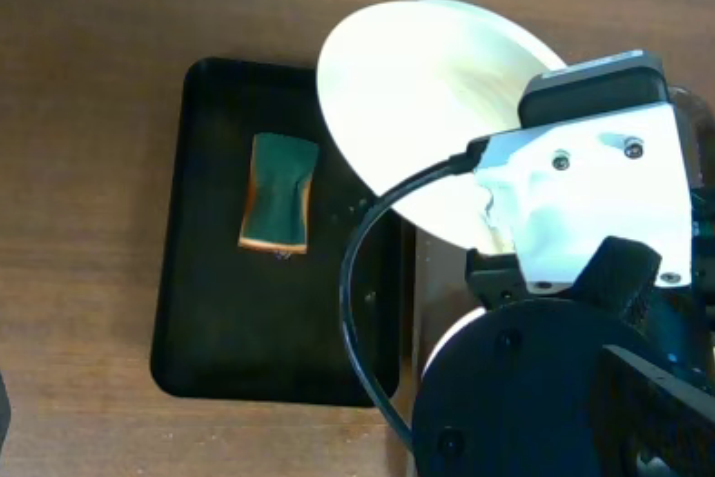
Does the black tray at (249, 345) lie closer than 0.2m to the tips of the claw? No.
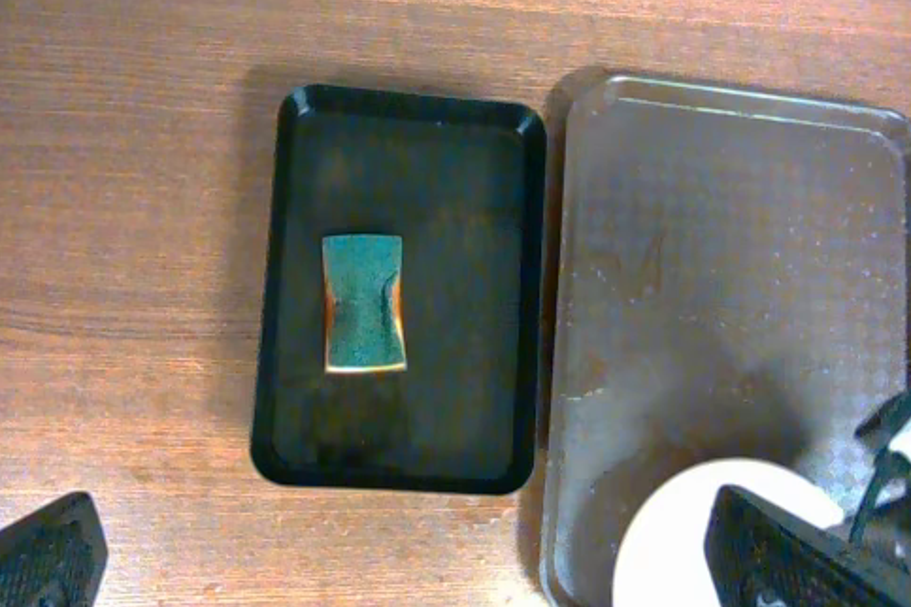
Does the black tray at (417, 166) lie closer than 0.18m to the tips of the claw? No.
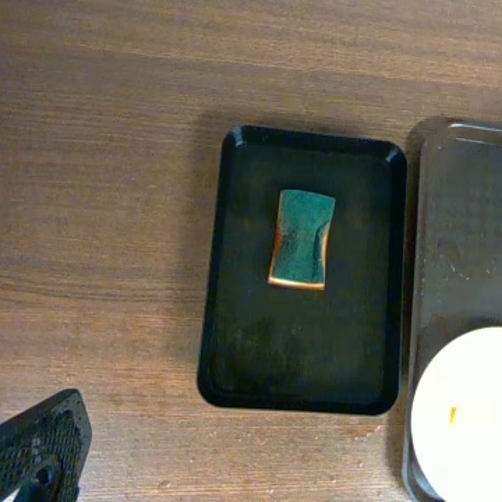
Does the black tray at (300, 353) lie closer than 0.3m to the tips of the claw? No.
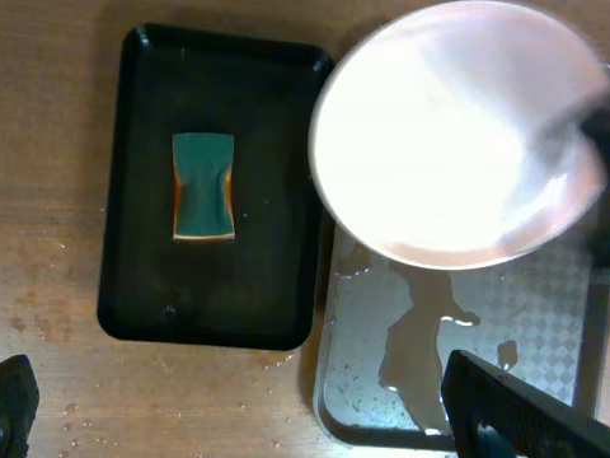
Does the black tray at (223, 293) lie closer than 0.6m to the tips of the claw? Yes.
